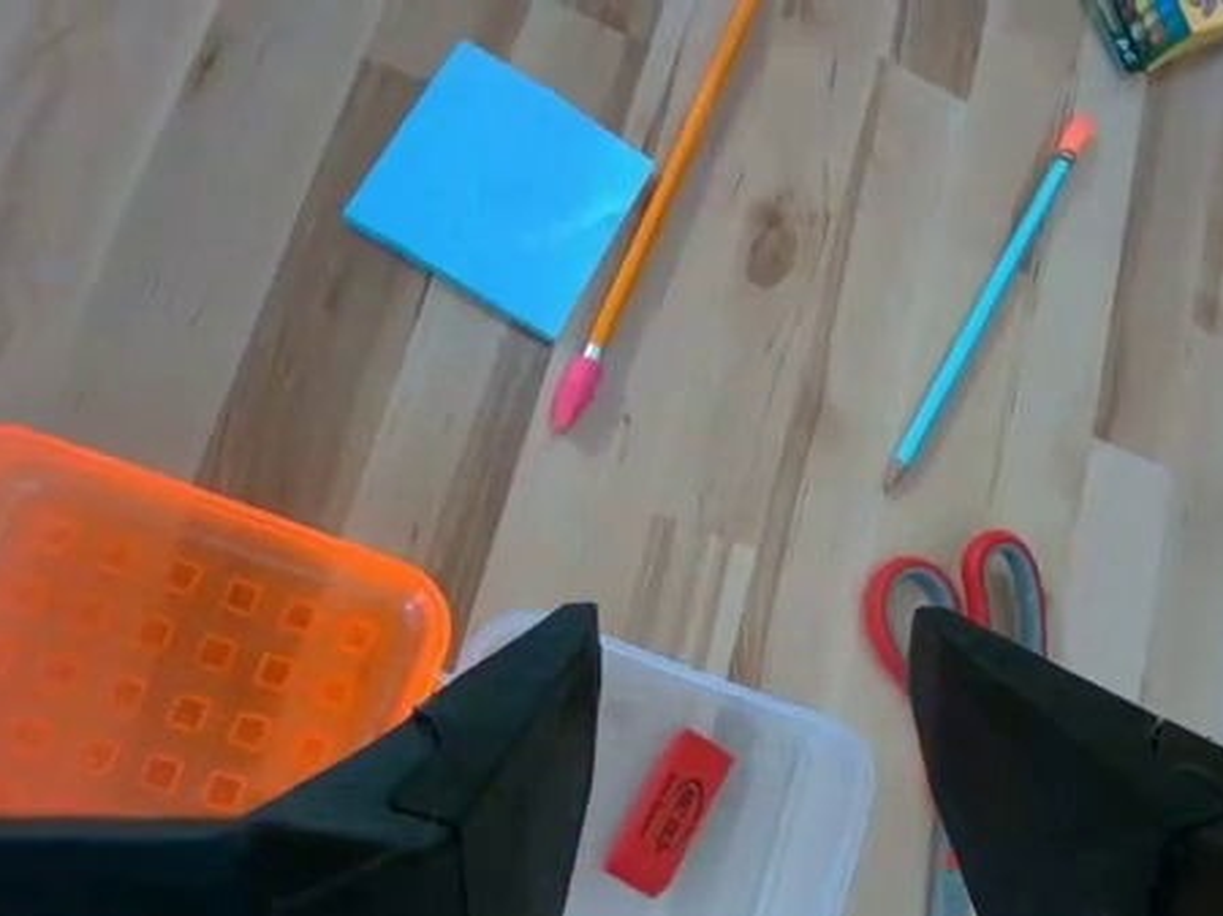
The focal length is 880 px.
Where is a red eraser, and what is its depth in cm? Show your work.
Location: (664, 811)
Endpoints: (630, 883), (707, 739)
Apparent size = √((707 - 630)² + (883 - 739)²) = 163 px
Physical size ≈ 5.0 cm
Distance = focal length · physical size / apparent size = 880 · 5.0 / 163 = 27.0 cm
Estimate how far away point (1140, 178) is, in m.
0.399
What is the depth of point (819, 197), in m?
0.342
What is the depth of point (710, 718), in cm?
29.7
